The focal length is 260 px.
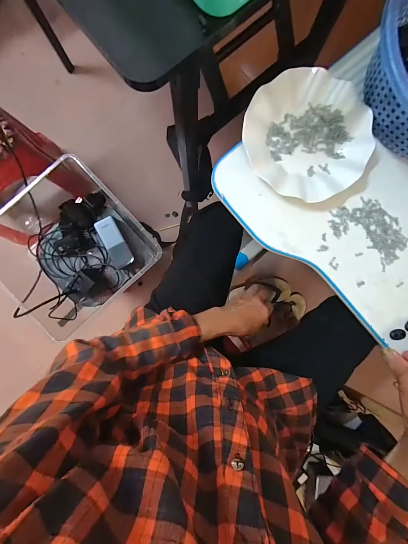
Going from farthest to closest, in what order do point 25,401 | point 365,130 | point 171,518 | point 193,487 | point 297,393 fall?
point 297,393 > point 365,130 > point 25,401 > point 193,487 > point 171,518

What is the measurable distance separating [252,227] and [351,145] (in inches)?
7.39

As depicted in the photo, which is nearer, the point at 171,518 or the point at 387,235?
the point at 171,518

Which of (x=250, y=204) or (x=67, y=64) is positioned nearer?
(x=250, y=204)

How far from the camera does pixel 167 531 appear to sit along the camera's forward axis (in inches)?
6.70

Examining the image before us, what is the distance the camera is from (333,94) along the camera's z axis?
0.38 m

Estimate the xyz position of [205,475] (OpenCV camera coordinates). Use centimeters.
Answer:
(0.1, 19.7, 25.1)

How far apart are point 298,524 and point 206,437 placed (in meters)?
0.11

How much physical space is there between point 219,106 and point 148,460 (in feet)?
1.89

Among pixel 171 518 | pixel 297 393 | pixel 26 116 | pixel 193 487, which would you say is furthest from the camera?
pixel 26 116

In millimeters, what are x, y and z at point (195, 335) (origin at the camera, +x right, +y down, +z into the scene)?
(-14, 100, 406)

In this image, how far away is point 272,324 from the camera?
103.3 centimetres

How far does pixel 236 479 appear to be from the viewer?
0.23 metres

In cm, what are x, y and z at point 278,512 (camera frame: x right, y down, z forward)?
(6.8, 21.9, 23.6)

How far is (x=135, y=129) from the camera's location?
3.750 feet

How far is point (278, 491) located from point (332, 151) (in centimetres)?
43.8

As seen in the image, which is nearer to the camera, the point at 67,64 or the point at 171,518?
the point at 171,518

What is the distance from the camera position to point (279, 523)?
0.746 feet

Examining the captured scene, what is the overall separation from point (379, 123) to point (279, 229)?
0.20 metres

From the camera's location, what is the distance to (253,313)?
0.47 m

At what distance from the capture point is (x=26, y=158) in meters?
0.66

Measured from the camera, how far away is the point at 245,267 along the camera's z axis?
3.441ft

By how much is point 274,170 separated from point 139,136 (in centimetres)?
96.7
